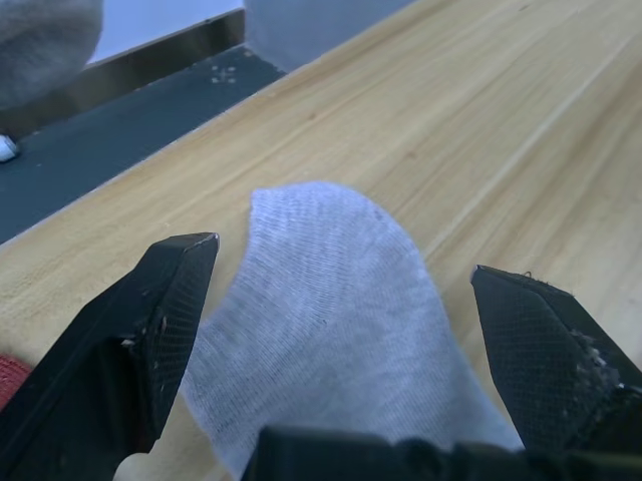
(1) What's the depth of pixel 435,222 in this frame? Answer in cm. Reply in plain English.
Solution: The distance between the lens and pixel 435,222 is 15.6cm.
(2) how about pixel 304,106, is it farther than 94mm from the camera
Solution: yep
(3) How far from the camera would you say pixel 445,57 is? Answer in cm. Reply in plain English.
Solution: Pixel 445,57 appears at a camera distance of 21.1cm.
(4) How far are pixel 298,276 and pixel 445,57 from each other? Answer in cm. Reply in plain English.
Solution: The distance from pixel 298,276 to pixel 445,57 is 15.5cm.
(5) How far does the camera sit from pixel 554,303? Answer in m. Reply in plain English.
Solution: The camera sees pixel 554,303 at a depth of 0.075m.
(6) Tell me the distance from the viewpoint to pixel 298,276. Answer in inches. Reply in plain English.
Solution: Pixel 298,276 lies at roughly 5.3in from the camera.
